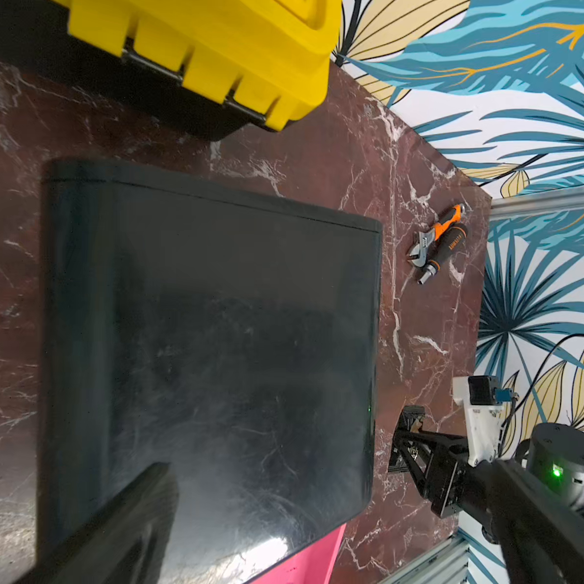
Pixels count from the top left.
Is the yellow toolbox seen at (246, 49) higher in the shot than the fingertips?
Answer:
yes
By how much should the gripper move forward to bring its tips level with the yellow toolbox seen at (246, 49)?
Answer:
approx. 0.161 m
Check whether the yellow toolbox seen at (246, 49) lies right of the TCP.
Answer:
no
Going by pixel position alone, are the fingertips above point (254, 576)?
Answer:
yes
